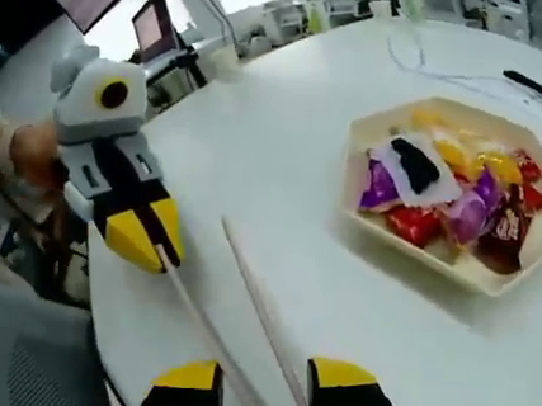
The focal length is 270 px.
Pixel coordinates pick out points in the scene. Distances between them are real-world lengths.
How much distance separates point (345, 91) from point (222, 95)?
0.285 m

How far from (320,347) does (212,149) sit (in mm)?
303

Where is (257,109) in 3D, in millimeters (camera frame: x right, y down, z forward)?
(-22, -153, 420)

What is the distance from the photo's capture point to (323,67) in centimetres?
48.1

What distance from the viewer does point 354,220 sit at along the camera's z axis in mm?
170

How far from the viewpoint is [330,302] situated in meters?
0.163

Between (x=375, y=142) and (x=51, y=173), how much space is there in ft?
0.989

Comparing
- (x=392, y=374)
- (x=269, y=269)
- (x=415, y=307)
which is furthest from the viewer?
(x=269, y=269)

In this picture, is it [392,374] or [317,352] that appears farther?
[317,352]

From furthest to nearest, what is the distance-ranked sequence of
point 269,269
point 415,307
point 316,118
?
point 316,118 > point 269,269 > point 415,307

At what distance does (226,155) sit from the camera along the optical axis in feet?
1.122

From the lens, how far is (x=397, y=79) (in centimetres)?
36.0

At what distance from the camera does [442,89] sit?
306mm

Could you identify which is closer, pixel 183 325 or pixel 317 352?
pixel 317 352

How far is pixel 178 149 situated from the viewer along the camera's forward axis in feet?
1.379

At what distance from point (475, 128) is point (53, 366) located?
47.3 centimetres

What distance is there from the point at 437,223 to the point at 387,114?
0.132 metres

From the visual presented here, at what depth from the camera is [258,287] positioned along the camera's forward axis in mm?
190

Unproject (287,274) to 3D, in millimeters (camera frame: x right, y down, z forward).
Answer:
(12, 52, 190)

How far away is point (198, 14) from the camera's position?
372.3 cm

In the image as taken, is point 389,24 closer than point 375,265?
No

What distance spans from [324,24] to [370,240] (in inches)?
156.40

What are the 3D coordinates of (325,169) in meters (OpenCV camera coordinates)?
(0.053, -0.033, 0.258)
